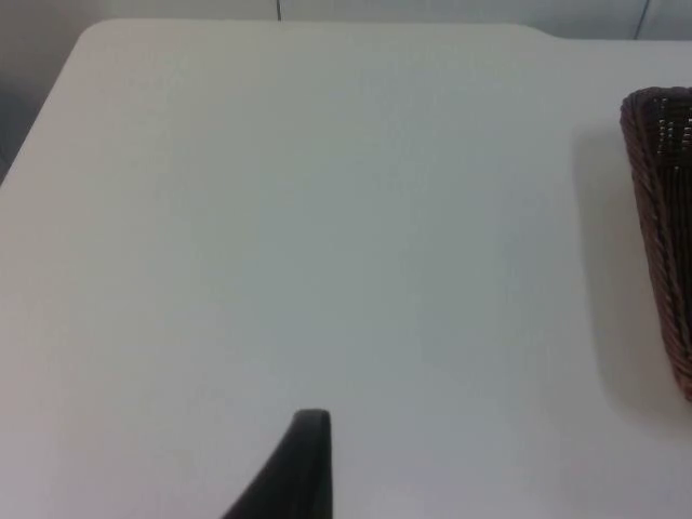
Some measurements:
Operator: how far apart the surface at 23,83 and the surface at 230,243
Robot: 45.7 centimeters.
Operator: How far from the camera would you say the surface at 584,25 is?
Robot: 74.7 centimeters.
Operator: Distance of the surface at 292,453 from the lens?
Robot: 12.6 centimeters.
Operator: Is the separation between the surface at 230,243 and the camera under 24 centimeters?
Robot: No.
